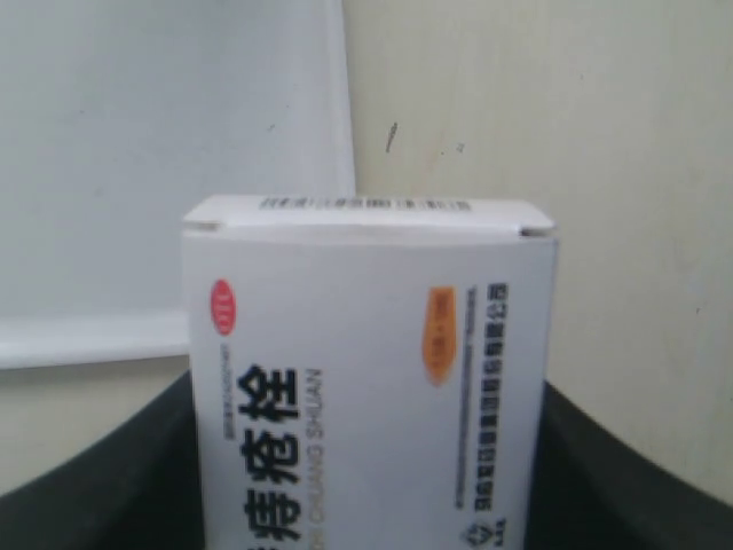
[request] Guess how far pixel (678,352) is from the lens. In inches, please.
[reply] 10.6
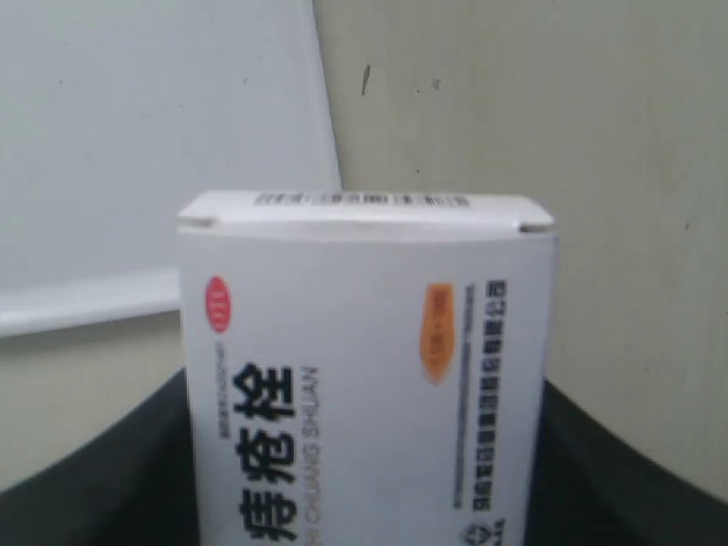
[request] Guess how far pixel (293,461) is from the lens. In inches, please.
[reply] 3.9
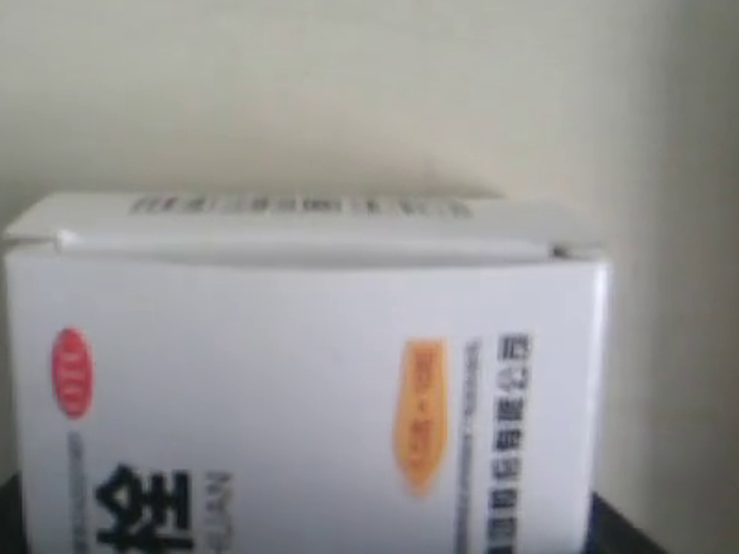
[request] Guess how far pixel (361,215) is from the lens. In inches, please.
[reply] 3.7
